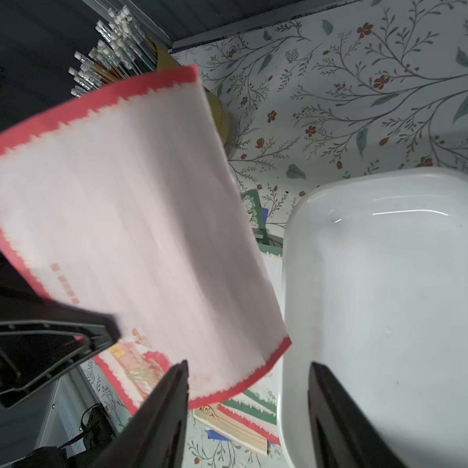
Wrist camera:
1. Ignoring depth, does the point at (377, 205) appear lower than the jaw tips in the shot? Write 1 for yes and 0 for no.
0
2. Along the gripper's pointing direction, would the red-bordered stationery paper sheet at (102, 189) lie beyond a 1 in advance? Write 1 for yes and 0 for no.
1
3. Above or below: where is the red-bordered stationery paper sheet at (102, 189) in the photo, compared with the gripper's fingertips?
Above
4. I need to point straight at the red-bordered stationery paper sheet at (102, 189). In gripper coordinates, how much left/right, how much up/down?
Left: 6.3 cm, up: 5.3 cm
